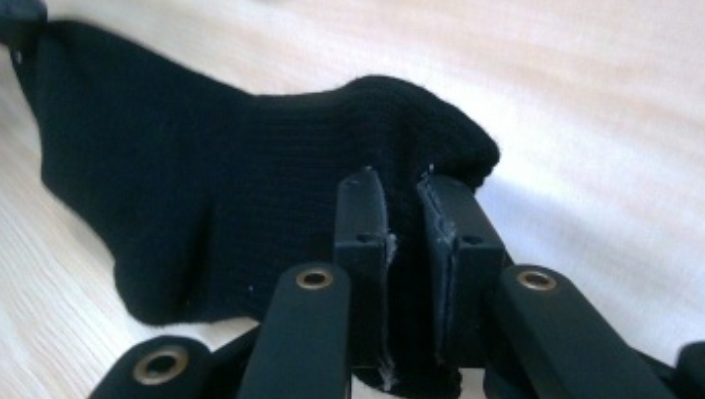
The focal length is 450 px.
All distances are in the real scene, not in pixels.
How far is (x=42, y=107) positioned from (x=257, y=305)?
0.163 meters

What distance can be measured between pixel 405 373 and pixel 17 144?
0.283 metres

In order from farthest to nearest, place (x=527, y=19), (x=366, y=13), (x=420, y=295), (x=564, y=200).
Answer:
(x=366, y=13)
(x=527, y=19)
(x=564, y=200)
(x=420, y=295)

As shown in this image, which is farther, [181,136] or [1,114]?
[1,114]

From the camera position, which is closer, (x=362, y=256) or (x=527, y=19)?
(x=362, y=256)

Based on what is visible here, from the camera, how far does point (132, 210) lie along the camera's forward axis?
0.629ft

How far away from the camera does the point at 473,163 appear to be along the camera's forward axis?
0.113m

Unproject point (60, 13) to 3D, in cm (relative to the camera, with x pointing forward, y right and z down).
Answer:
(33.9, -22.4, -14.3)

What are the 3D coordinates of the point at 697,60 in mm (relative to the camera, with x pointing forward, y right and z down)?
(182, 143, -58)

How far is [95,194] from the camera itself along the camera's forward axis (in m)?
0.200

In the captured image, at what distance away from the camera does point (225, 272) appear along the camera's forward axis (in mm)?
170

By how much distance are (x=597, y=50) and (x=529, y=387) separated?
0.600ft

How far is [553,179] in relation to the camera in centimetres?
17.2

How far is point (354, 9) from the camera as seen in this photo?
25.3 cm

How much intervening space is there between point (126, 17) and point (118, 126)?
14.9cm

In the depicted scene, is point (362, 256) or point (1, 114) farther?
point (1, 114)

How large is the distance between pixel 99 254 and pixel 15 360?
0.176 feet

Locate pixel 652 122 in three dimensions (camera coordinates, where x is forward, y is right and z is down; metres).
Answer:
(0.174, 0.118, -0.030)

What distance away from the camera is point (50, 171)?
0.215 meters

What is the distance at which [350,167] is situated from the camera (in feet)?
0.440

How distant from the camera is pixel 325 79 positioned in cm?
23.1

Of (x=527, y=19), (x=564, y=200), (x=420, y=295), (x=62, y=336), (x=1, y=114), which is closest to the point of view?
(x=420, y=295)

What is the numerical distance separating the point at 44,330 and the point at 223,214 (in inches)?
3.98
